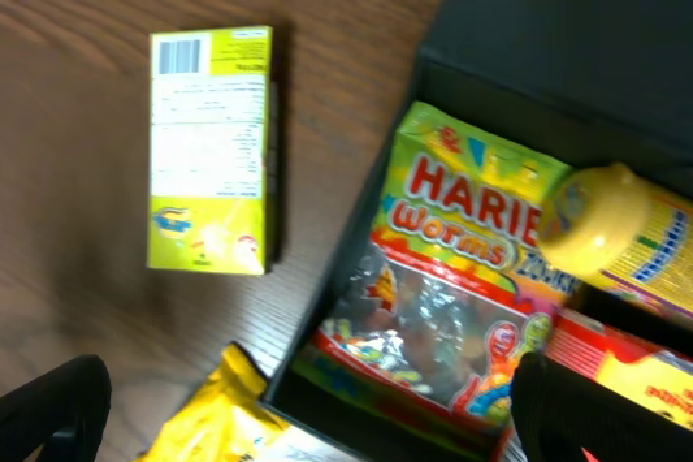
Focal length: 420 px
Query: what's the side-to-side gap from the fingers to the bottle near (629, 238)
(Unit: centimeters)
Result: right by 14.3
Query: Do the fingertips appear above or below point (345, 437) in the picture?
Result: Above
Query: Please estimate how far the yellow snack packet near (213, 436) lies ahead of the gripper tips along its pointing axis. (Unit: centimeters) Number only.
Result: 11.5
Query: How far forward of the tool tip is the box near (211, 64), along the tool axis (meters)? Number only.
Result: 0.194
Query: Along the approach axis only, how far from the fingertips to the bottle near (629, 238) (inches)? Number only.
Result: 3.8
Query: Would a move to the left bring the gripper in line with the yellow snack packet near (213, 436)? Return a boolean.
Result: True
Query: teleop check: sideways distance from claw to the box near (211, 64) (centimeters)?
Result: left by 5.6
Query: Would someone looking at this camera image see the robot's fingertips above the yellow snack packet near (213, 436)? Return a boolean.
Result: True
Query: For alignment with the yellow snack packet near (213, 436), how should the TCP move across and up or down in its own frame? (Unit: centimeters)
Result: left by 5.8, then down by 15.5
